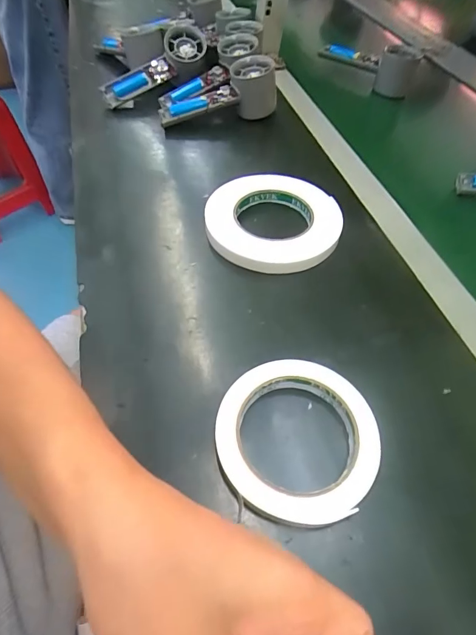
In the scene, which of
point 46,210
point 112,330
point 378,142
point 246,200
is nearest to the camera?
point 112,330

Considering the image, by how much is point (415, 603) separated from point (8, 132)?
1.489m

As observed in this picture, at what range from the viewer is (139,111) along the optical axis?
525mm

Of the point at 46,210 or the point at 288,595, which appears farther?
the point at 46,210

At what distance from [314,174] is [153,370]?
11.85 inches

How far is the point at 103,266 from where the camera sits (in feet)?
1.174

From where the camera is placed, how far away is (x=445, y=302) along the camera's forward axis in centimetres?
33.2

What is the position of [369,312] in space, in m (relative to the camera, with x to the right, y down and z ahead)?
(0.114, -0.004, 0.331)

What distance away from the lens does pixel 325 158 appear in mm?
446

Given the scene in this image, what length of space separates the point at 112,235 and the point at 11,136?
1.178m

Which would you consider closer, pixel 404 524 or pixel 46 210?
pixel 404 524

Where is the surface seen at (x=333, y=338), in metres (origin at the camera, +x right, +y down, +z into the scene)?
(0.079, 0.017, 0.318)

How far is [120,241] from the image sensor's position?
378 millimetres

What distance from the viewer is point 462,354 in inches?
11.62

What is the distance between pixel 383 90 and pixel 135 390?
59.8 centimetres

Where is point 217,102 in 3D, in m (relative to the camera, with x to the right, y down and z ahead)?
(-0.027, -0.280, 0.498)

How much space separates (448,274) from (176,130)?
0.369 metres

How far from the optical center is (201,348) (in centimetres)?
31.2

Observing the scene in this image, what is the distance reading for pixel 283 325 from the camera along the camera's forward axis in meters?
0.322

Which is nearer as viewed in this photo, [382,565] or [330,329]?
[382,565]

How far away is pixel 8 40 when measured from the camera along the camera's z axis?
0.993 meters

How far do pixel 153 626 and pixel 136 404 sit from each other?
0.161 metres

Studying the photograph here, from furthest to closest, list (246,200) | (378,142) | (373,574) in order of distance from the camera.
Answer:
(378,142) → (246,200) → (373,574)
